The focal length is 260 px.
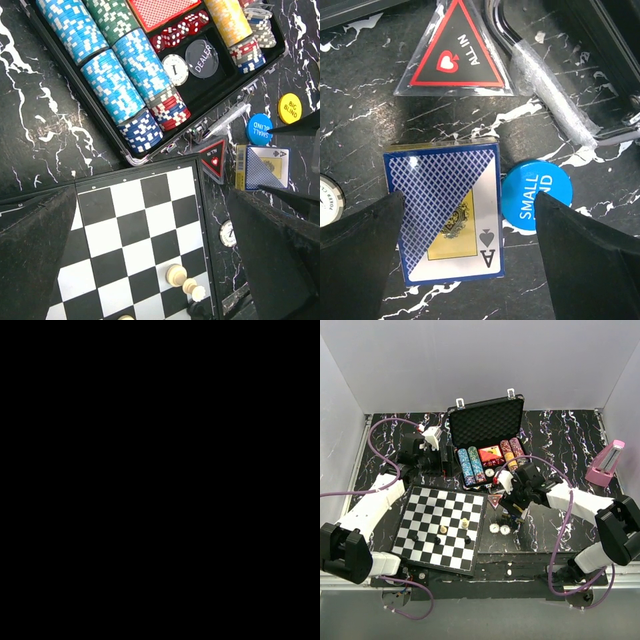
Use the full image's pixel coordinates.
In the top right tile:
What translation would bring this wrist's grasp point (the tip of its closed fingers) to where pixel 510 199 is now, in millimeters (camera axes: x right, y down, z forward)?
(28, 5, 25)

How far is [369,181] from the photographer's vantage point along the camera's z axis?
166mm

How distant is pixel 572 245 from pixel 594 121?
0.343 ft

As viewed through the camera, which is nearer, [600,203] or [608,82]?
[608,82]

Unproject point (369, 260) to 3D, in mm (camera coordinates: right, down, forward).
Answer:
(-42, 38, 97)

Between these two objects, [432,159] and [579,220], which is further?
[432,159]

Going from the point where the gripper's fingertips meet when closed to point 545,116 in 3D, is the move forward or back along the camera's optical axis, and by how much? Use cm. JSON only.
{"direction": "forward", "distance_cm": 1.9}

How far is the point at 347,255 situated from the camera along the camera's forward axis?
0.080 metres

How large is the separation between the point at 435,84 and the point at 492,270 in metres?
0.122

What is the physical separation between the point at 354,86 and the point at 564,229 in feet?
0.446

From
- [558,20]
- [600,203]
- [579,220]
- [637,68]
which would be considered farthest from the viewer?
[600,203]

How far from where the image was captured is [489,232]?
162 millimetres

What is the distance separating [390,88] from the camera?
15.3 cm

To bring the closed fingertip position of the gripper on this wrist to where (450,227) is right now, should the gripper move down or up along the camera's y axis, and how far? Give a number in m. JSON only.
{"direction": "down", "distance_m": 0.019}

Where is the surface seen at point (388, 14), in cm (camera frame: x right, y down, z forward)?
(-5.1, -8.1, 14.2)

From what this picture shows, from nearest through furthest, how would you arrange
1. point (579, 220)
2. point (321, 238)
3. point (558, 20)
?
1. point (321, 238)
2. point (579, 220)
3. point (558, 20)

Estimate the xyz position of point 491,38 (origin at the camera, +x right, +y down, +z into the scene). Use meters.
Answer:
(0.006, -0.067, 0.144)

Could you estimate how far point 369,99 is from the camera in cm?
15.3

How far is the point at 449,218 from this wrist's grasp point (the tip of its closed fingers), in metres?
0.020

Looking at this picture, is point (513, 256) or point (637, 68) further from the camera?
point (513, 256)

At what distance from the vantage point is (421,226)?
0.512 feet

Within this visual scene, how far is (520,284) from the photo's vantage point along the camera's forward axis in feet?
0.660

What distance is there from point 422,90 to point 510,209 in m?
0.094

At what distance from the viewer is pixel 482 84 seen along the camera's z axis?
0.149 metres

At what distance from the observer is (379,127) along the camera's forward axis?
0.158 meters
